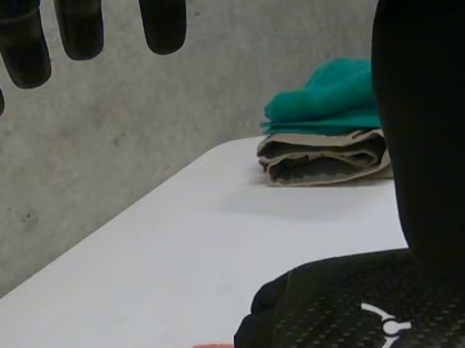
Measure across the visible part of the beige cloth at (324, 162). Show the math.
Actual size ≈ 5.9 cm
Opposite edges: (323, 135), (325, 184)
Size in the image = √((325 − 323)² + (184 − 135)²) = 49 px
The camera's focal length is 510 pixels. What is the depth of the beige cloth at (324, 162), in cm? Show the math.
Distance = focal length × actual size ÷ size in the image = 510 × 5.9 ÷ 49 = 61.4 cm
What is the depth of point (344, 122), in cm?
58.7
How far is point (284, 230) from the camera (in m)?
0.551
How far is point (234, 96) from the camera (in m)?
1.049
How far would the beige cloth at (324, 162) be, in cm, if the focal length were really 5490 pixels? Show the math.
Distance = focal length × actual size ÷ size in the image = 5490 × 5.9 ÷ 49 = 661.0 cm
